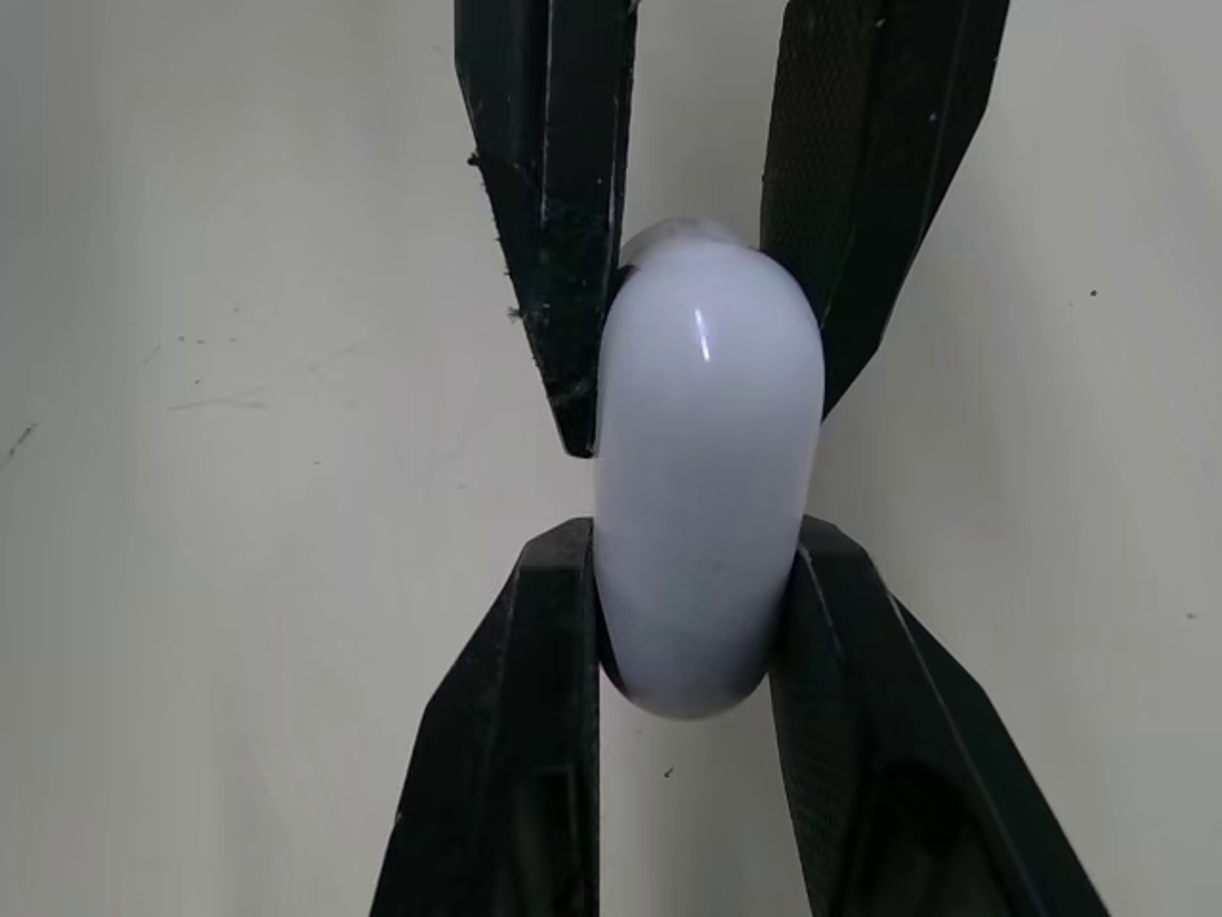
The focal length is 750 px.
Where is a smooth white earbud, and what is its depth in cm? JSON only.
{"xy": [711, 367], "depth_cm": 6.3}
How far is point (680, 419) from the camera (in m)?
0.064
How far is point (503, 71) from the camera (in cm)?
6.8
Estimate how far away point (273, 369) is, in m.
0.186
